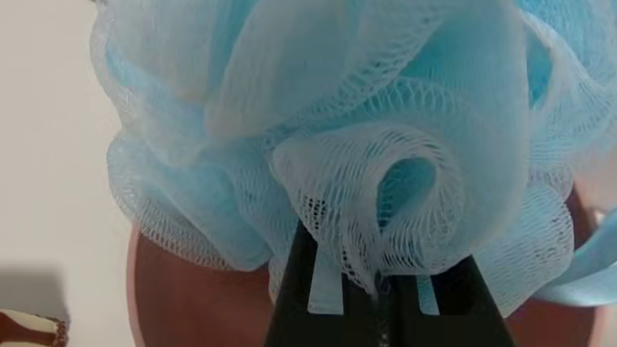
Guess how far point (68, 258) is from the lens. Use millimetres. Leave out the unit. 259
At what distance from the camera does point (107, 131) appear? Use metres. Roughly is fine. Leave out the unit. 0.29
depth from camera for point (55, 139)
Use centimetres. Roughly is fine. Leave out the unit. 29
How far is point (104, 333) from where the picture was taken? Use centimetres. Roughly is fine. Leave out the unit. 24
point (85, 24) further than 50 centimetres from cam no
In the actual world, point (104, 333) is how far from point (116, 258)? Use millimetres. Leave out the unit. 36
